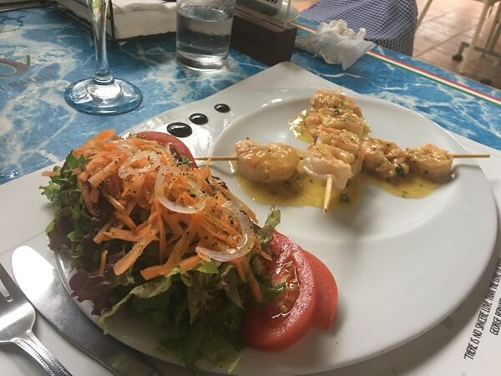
In terms of distance to the camera, between the sliced onion ring at (240, 245) and the crumpled paper napkin at (336, 43) the larger belongs to the crumpled paper napkin.
The wooden skewer at (452, 156) appears at a camera distance of 504mm.
The grilled shrimp at (265, 161) has a depth from the camera of 470mm.
Taking the tomato slice at (285, 307) as the reference, the point at (36, 44) is farther away by 255mm.
The depth at the point at (45, 256) is 370mm.
Relative to the camera, the point at (436, 223) sits at a depth of 447mm.
In camera coordinates, the point at (180, 244) has a depth of 341mm.
